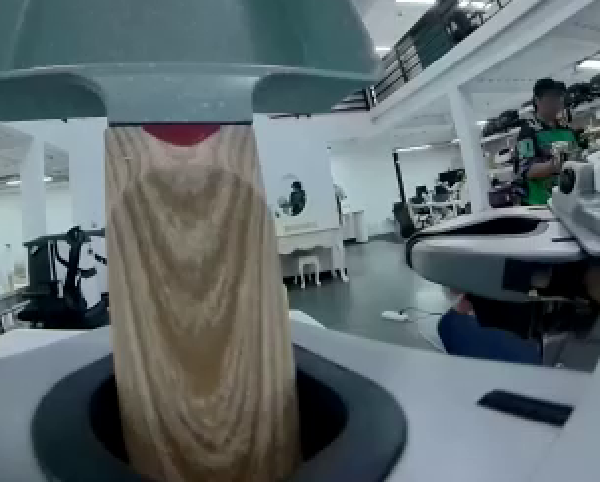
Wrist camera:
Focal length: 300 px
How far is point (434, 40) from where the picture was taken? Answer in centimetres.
Approximately 397.0 centimetres
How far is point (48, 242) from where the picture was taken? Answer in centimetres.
Approximately 239.0 centimetres
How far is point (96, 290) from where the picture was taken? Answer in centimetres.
Approximately 295.8 centimetres
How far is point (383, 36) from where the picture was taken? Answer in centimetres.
Approximately 727.3 centimetres
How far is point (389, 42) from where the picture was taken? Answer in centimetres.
Approximately 765.3 centimetres
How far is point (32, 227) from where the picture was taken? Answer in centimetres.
Approximately 264.4 centimetres
